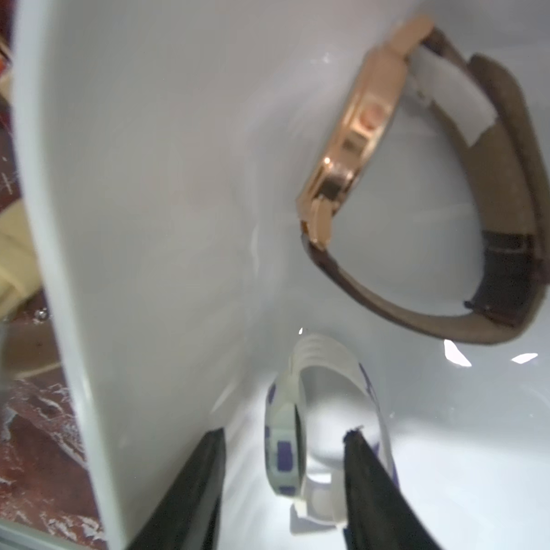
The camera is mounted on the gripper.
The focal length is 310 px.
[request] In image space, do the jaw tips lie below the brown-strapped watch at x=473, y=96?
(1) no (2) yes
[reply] (2)
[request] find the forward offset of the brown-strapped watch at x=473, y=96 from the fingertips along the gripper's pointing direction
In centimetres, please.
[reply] 1.1 centimeters
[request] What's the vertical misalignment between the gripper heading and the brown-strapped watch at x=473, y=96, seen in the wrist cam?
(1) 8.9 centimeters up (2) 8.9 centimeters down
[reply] (1)
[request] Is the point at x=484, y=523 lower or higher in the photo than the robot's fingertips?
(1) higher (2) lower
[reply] (2)
